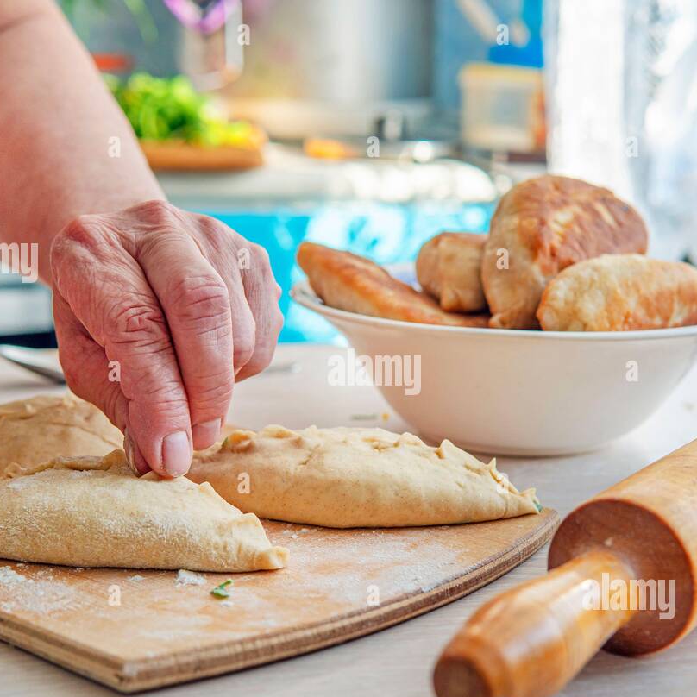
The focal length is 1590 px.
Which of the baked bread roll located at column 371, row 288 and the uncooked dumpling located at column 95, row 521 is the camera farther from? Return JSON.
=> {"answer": "baked bread roll"}
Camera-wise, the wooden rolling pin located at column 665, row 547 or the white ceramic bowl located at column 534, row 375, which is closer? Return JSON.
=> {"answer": "wooden rolling pin"}
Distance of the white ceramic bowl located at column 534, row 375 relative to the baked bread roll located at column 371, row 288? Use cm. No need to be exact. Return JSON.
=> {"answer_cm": 9}
